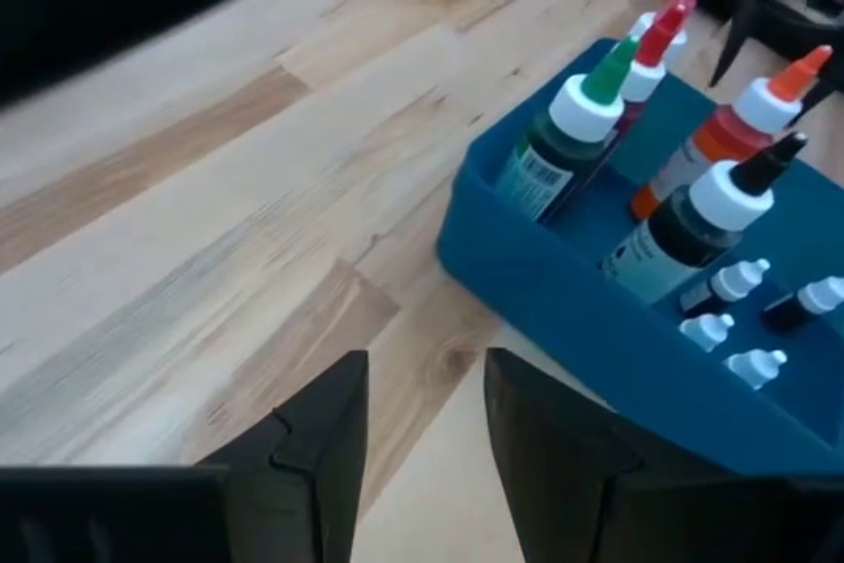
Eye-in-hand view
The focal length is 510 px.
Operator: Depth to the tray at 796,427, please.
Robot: 199 mm
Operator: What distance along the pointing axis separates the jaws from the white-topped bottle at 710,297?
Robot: 168 mm
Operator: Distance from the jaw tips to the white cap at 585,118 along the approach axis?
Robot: 130 mm
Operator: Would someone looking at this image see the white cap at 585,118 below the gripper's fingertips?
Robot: no
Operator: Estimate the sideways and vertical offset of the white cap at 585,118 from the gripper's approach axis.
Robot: right: 75 mm and up: 49 mm
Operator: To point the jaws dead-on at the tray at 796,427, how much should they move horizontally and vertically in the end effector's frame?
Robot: right: 153 mm and down: 66 mm
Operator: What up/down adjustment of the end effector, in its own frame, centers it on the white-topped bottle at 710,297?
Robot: down: 47 mm
